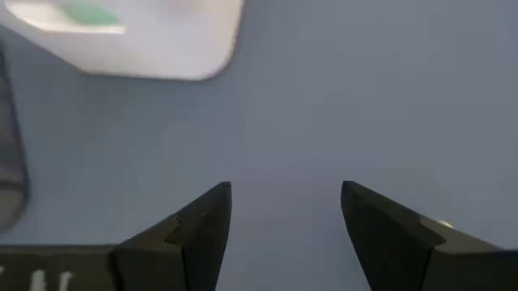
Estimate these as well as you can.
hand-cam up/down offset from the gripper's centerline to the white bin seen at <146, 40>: Up by 6.0 centimeters.
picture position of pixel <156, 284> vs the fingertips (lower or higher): Lower.
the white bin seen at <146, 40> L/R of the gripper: Left.
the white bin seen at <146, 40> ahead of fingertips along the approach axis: 4.2 centimeters.
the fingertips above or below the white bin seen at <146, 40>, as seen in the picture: Below.
